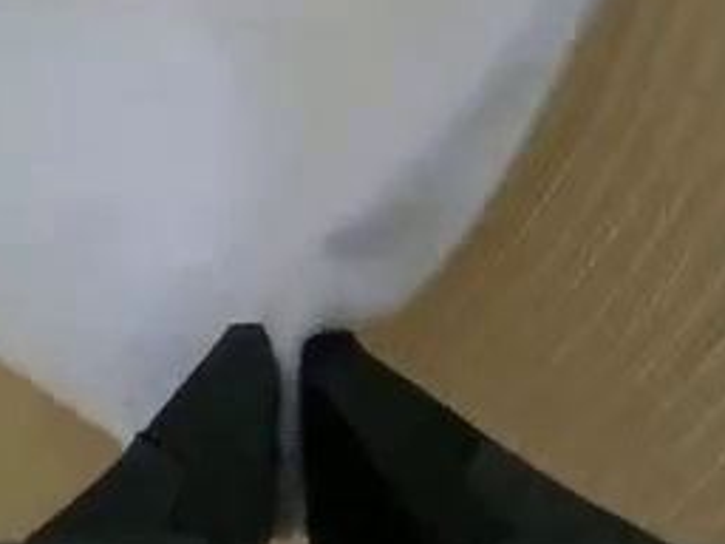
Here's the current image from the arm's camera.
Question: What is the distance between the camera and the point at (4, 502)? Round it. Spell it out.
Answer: sixteen centimetres

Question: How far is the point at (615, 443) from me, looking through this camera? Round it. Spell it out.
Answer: fifteen centimetres

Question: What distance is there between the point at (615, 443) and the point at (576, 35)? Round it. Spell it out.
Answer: six centimetres

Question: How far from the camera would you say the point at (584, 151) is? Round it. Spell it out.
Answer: fourteen centimetres

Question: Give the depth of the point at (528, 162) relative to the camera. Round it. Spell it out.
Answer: fourteen centimetres

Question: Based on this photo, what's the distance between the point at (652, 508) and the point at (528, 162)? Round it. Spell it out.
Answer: five centimetres

